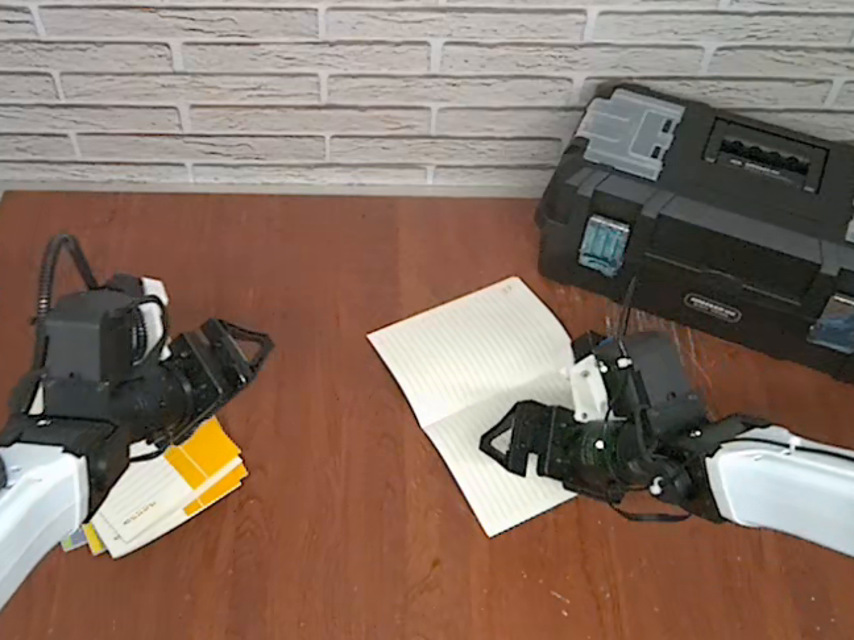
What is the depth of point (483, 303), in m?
1.11
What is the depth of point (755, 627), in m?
0.89
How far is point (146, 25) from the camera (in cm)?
108.7
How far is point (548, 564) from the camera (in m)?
0.92
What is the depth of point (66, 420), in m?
0.70
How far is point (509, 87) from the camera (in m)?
1.16
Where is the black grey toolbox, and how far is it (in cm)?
(836, 256), 94.4 cm
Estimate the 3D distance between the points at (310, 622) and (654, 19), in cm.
74.9
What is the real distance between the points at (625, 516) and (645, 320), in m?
0.35
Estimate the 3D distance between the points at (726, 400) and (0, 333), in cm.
81.7
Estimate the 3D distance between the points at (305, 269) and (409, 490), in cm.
31.7
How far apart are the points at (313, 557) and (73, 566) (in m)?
0.23
